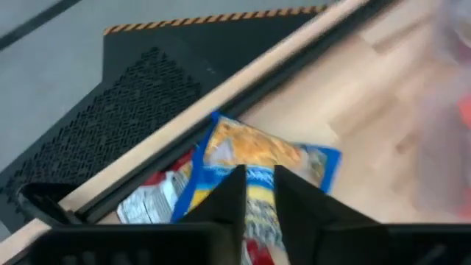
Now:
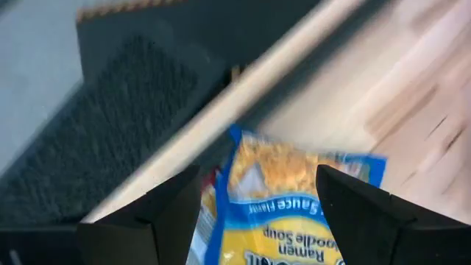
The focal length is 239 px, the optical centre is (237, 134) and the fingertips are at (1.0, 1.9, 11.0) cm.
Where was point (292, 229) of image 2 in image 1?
[252, 195]
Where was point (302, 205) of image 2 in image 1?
[261, 177]
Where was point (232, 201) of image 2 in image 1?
[205, 166]
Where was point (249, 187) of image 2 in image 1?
[220, 155]
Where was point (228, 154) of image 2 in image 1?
[207, 132]
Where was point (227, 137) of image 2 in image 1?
[209, 120]
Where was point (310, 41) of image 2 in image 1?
[289, 51]
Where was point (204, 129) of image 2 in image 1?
[193, 115]
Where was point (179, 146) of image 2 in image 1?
[172, 126]
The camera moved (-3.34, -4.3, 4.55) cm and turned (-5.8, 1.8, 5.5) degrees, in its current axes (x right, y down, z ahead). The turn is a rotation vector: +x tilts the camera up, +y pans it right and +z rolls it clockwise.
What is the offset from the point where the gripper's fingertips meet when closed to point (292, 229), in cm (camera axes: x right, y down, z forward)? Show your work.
Match in image 1: (252, 195)
Lens distortion: small
Corrected for the turn = (252, 195) rotated by (5.8, -1.8, -5.5) degrees = (249, 168)
Parallax in y = 168 - 229 = -61 px
Pixels from centre = 168 - 134 = 34 px
Depth = (focal length * move down - pixels from centre * move ahead) / parallax = (239 * (-4.3) - 34 * 4.55) / (-61) = (-1027.7 - 154.7) / (-61) = -1182.4 / (-61) = 19.4 cm
Right of the camera = (x - centre x) * depth / focal length = (292 - 237) * 19.4 / 239 = 4.5 cm
Down from the camera = (y - centre y) * depth / focal length = (229 - 134) * 19.4 / 239 = 7.7 cm
From the fingertips = (right, down, depth) - fingertips = (4.5, 7.7, 19.4) - (1.0, 1.9, 11.0) = (3.5, 5.8, 8.4) cm
Would the fingertips close on that exact spot? no
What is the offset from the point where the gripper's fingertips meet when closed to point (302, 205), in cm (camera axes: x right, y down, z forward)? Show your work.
Match in image 1: (261, 177)
Lens distortion: small
Corrected for the turn = (261, 177) rotated by (5.8, -1.8, -5.5) degrees = (256, 150)
Parallax in y = 150 - 205 = -55 px
Pixels from centre = 150 - 134 = 16 px
Depth = (focal length * move down - pixels from centre * move ahead) / parallax = (239 * (-4.3) - 16 * 4.55) / (-55) = (-1027.7 - 72.8) / (-55) = -1100.5 / (-55) = 20.0 cm
Right of the camera = (x - centre x) * depth / focal length = (302 - 237) * 20.0 / 239 = 5.4 cm
Down from the camera = (y - centre y) * depth / focal length = (205 - 134) * 20.0 / 239 = 5.9 cm
From the fingertips = (right, down, depth) - fingertips = (5.4, 5.9, 20.0) - (1.0, 1.9, 11.0) = (4.4, 4.0, 9.0) cm
Would the fingertips close on that exact spot? no
